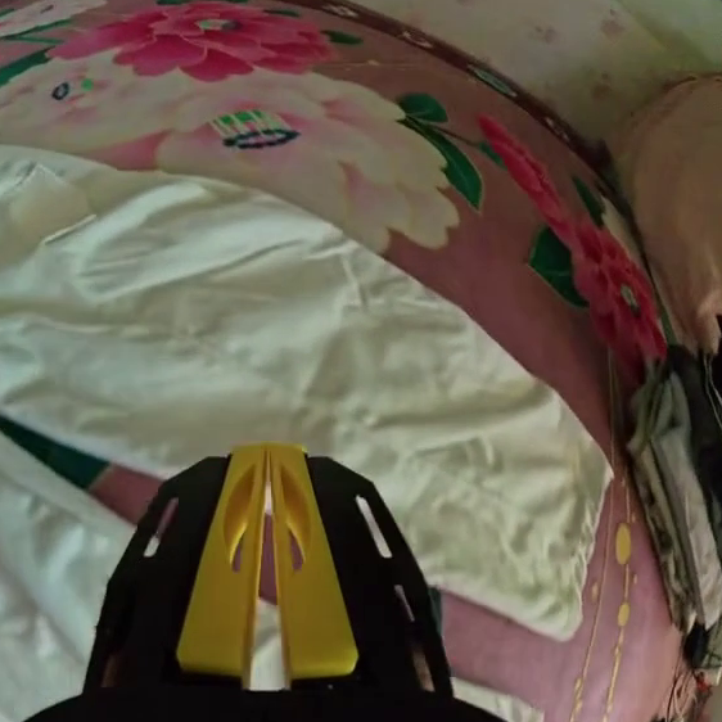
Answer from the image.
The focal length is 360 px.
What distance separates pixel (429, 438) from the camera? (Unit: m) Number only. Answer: 0.324
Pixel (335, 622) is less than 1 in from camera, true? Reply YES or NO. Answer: NO
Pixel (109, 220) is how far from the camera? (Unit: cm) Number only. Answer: 28.1
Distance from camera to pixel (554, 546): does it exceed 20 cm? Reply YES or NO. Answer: YES
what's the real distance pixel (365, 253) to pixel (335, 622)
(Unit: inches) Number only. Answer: 15.0
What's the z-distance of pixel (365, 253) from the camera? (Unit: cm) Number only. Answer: 39.9
